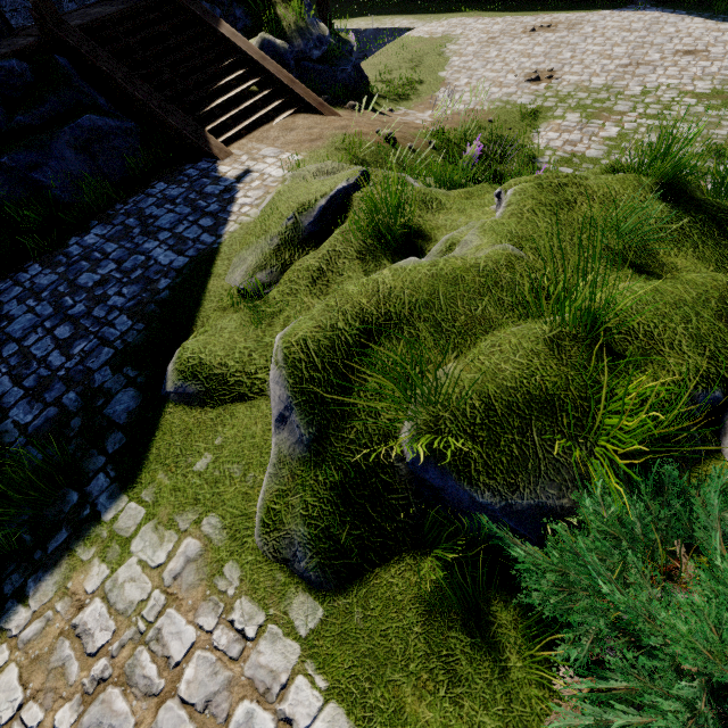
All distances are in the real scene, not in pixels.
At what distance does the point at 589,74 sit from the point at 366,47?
10853mm

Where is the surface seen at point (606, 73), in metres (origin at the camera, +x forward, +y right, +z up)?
(11.96, 7.98, 9.55)

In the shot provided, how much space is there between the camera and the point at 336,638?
2.45m

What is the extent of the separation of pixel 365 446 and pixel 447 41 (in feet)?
99.6

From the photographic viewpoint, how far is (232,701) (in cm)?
237

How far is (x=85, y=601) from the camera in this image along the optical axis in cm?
296

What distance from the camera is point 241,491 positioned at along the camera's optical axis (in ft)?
10.7

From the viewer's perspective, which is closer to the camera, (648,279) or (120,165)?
(648,279)

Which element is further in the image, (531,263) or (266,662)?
(531,263)

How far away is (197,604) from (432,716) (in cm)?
180

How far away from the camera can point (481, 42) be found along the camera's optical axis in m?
22.6

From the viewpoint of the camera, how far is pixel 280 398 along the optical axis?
2986mm

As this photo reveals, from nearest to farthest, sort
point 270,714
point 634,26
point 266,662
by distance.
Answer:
point 270,714 < point 266,662 < point 634,26

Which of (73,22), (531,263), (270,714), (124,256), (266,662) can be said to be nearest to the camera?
(270,714)

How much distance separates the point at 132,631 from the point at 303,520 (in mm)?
1559

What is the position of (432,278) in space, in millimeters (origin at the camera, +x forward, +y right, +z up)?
(3225, 610, 761)

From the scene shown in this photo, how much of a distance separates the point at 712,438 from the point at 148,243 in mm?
7580

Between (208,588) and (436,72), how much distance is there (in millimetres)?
28109

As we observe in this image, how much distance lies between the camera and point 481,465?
241 centimetres

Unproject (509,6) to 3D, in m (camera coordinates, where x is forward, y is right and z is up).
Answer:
(18.84, 7.51, 18.52)

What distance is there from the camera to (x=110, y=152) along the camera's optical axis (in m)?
7.48

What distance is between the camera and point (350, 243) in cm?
479

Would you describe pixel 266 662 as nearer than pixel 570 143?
Yes
